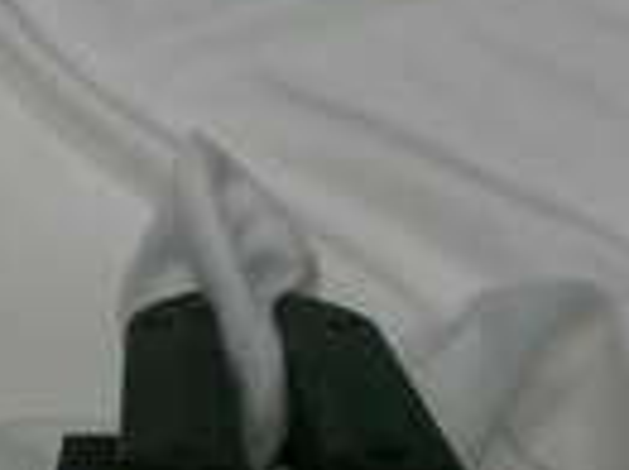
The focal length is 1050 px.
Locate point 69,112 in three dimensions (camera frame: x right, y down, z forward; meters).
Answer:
(-0.046, -0.023, 0.192)

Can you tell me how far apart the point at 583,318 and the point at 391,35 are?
72 millimetres

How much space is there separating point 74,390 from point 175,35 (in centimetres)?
7.7

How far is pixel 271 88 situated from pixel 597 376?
0.259ft

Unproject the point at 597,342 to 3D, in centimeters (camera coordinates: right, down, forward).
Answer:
(4.4, 1.7, 17.3)

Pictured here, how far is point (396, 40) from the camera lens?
0.214 m

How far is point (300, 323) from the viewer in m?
0.107

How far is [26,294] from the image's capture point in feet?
0.564

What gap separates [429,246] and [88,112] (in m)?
0.067

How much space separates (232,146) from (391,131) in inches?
1.18

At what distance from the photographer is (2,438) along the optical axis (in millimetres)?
153

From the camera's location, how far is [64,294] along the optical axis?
0.173 metres

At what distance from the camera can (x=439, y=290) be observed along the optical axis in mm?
186

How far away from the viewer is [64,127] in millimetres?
191

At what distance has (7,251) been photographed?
176 millimetres

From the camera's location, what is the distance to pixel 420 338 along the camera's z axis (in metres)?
0.177

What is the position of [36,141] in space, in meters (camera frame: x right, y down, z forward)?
(-0.051, -0.017, 0.188)
